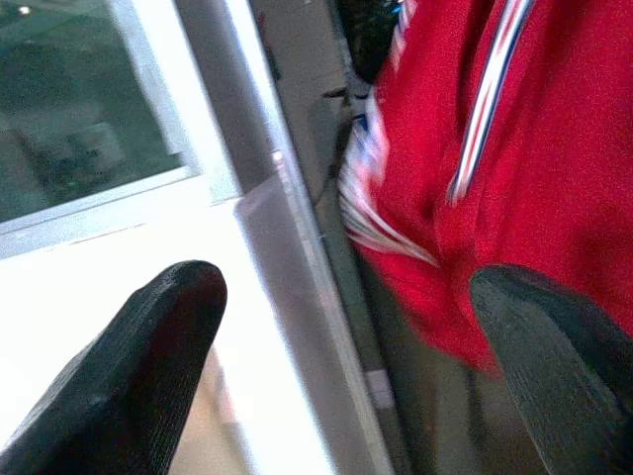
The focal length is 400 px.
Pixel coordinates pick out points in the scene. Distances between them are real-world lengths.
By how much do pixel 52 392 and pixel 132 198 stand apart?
0.912 feet

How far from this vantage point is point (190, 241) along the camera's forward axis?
0.916 feet

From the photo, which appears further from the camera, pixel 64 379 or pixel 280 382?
pixel 280 382

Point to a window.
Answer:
(70,110)

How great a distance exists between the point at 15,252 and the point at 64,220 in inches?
2.61

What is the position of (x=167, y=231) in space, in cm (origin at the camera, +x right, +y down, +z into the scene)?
(-10.9, -0.5, 28.9)

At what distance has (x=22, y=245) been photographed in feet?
1.15

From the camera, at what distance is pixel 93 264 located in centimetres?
31.1

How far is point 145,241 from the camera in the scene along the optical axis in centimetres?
29.4

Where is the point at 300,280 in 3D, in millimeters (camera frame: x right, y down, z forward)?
(-17, 37, 347)

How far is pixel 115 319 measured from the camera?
70 millimetres

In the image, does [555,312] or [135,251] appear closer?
[555,312]

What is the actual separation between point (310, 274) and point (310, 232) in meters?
0.04

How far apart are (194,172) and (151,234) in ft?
0.18

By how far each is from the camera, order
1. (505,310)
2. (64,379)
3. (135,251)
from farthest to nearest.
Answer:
(135,251) > (505,310) > (64,379)

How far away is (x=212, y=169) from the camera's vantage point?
28.2 cm

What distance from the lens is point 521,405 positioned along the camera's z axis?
83mm

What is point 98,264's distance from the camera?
1.014ft
